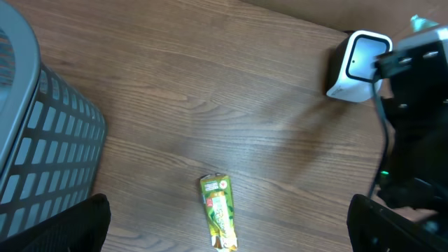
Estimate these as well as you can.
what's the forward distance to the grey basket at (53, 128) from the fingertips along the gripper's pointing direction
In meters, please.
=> 0.155 m along the approach axis.
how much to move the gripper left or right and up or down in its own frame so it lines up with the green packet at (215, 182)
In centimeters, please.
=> Shift 1.9 cm left and 20.2 cm down.
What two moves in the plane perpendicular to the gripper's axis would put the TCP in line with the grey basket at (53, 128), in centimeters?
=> The gripper should go 19.3 cm left and 4.1 cm down.
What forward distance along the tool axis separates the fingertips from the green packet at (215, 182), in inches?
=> Still 10.2 in.
